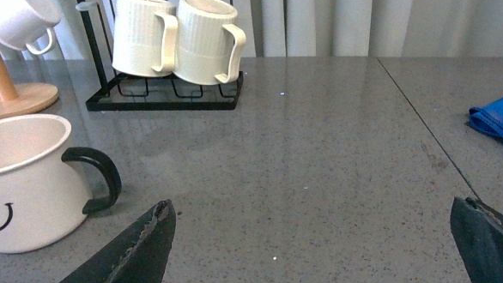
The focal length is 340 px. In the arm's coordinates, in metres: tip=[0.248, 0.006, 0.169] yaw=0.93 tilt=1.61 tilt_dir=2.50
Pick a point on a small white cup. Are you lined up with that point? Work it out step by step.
Small white cup: at (210, 42)
Spot straight below the gripper: below the picture
Offset right in the picture: about -0.092 m
Offset up in the picture: about 0.359 m
Picture right, in the arm's axes = (cos(yaw), sin(yaw)) = (cos(0.93), sin(0.93)) = (0.598, 0.802)
Picture up, in the arm's axes = (-sin(yaw), cos(yaw)) = (-0.802, 0.598)
Move = offset right * picture right + offset up * picture up = -0.092 * (0.598, 0.802) + 0.359 * (-0.802, 0.598) = (-0.343, 0.141) m
Target = tip + move = (0.248, 0.006) + (-0.343, 0.141) = (-0.095, 0.147) m
Distance to move = sqrt((-0.343)^2 + 0.141^2) = 0.371 m
Lined up (within 0.02 m)? 0.371 >= 0.02, so no
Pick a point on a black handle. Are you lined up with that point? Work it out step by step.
Black handle: at (88, 155)
Spot straight below the gripper: below the picture
Offset right in the picture: about -0.164 m
Offset up in the picture: about 0.160 m
Picture right, in the arm's axes = (cos(yaw), sin(yaw)) = (cos(0.93), sin(0.93)) = (0.598, 0.802)
Picture up, in the arm's axes = (-sin(yaw), cos(yaw)) = (-0.802, 0.598)
Move = offset right * picture right + offset up * picture up = -0.164 * (0.598, 0.802) + 0.160 * (-0.802, 0.598) = (-0.226, -0.036) m
Target = tip + move = (0.248, 0.006) + (-0.226, -0.036) = (0.022, -0.030) m
Distance to move = sqrt((-0.226)^2 + (-0.036)^2) = 0.229 m
Lined up (within 0.02 m)? 0.229 >= 0.02, so no
